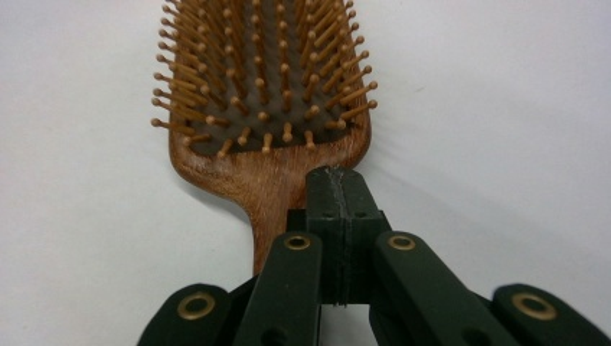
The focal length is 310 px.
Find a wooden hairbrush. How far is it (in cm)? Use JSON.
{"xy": [268, 105], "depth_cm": 10.1}
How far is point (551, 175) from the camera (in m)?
0.131
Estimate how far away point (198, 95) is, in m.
0.101
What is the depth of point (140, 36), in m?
0.171
